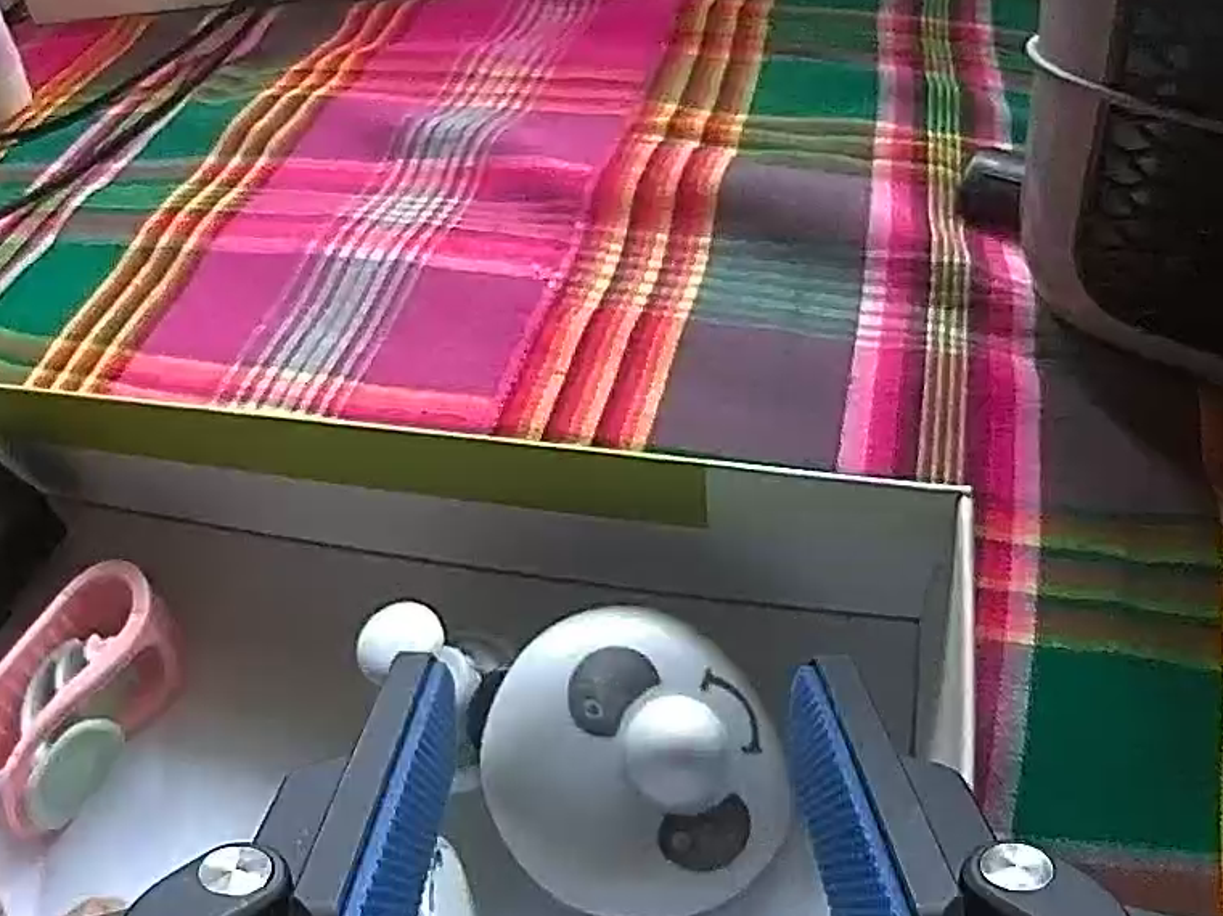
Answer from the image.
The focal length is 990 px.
Operator: Am I right that the white panda-face ball at (633, 772) is wider than 3 inches? Return a boolean.
Robot: False
Operator: Tell me how far into the scene the white panda-face ball at (633, 772) sits, measured from the camera.
Robot: About 5 inches.
